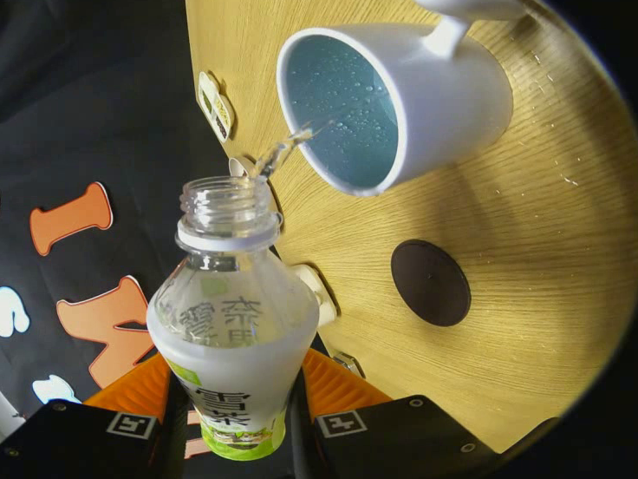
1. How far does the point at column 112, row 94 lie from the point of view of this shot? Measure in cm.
66.9
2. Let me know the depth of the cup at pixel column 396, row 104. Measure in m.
0.076
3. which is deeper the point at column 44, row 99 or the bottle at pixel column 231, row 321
point at column 44, row 99
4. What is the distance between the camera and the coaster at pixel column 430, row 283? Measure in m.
0.256
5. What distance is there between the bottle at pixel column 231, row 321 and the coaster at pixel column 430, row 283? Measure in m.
0.222
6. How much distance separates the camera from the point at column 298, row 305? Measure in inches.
3.7
